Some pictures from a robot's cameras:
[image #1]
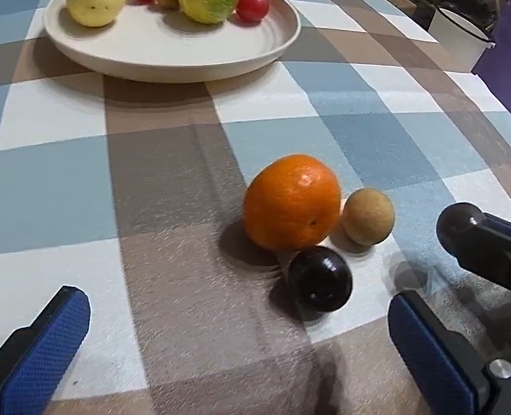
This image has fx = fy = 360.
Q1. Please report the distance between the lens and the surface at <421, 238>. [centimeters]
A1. approximately 21.7cm

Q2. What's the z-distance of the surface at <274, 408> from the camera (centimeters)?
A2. approximately 14.1cm

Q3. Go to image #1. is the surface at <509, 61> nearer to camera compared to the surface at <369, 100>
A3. no

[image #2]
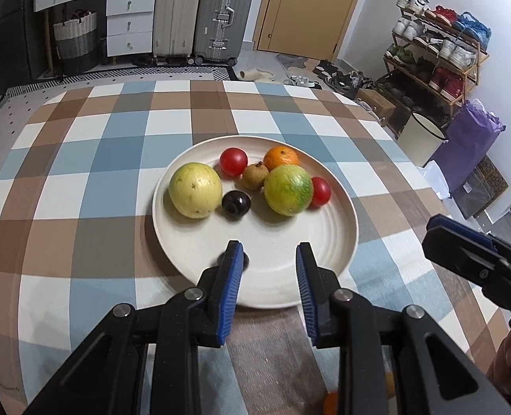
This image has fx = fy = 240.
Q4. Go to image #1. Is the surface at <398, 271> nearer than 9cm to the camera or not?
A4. no

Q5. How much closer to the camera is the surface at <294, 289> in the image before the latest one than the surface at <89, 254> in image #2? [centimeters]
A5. 4.8cm

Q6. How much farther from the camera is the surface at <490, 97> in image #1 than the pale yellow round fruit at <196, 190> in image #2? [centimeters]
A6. 15.9cm

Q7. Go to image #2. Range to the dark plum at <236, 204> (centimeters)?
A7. approximately 26.3cm

